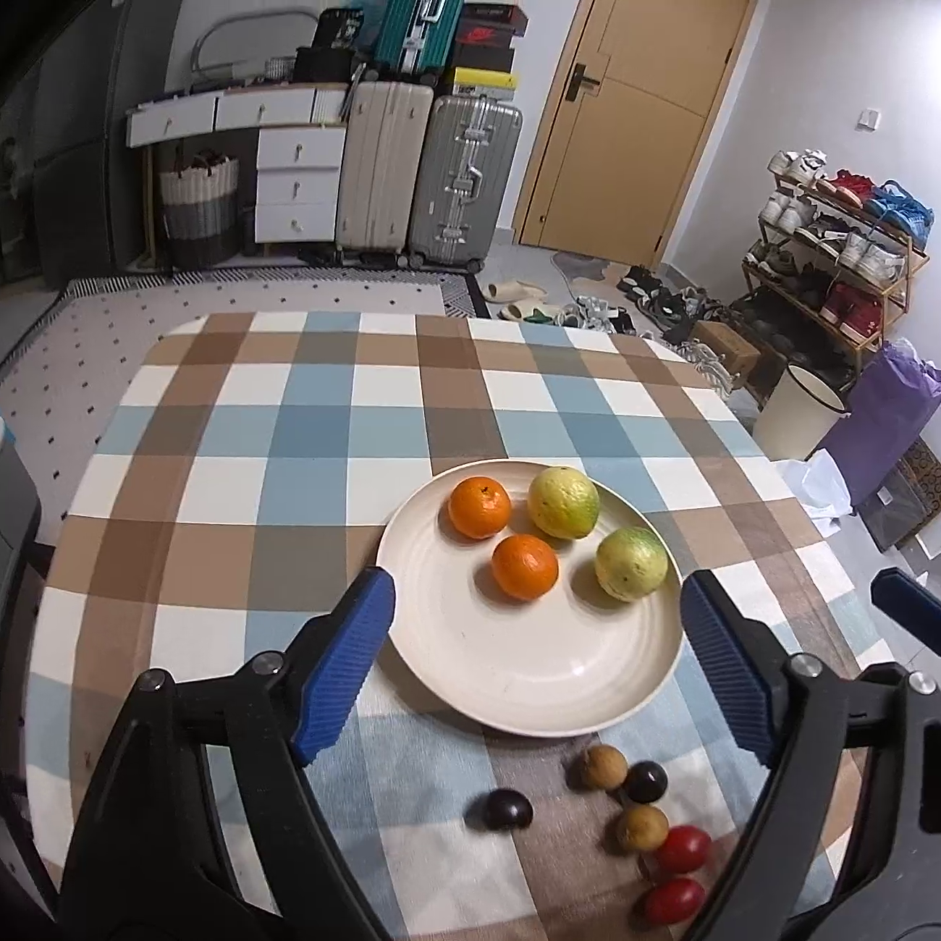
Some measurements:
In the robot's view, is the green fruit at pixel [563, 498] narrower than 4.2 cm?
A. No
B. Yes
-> A. No
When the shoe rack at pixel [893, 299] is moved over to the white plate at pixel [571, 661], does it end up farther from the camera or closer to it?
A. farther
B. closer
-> B. closer
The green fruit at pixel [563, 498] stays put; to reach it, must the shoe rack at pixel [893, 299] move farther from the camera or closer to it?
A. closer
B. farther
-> A. closer
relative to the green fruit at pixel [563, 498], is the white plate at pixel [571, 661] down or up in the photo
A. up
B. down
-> B. down
